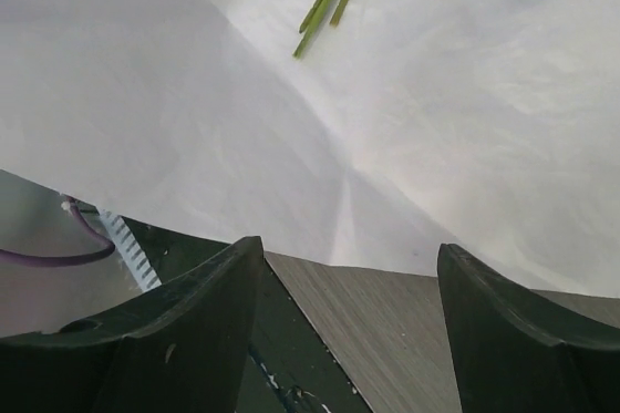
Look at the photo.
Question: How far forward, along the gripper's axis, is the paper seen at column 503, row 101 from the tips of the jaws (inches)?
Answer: I'd say 6.5in.

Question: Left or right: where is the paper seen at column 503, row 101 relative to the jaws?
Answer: Looks like right.

